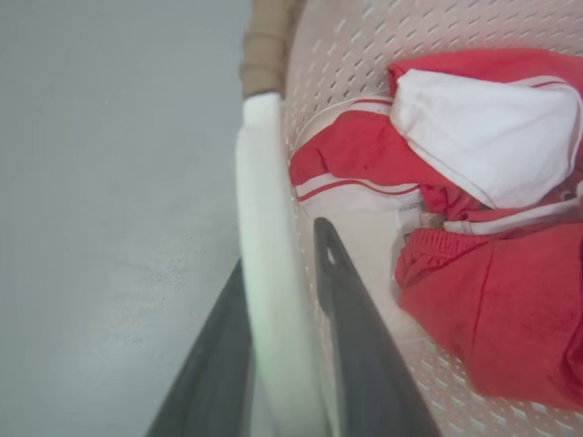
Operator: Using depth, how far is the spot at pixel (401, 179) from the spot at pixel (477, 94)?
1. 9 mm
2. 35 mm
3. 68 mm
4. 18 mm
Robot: 3.
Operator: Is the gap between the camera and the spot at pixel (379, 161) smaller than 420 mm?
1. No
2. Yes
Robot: 2.
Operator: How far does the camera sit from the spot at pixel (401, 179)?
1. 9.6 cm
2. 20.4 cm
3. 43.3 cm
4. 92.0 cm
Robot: 2.
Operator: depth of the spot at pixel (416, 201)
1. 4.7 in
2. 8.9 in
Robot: 2.
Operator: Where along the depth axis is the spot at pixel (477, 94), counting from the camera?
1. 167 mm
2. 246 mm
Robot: 1.
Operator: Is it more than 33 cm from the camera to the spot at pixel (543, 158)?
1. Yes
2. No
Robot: 2.
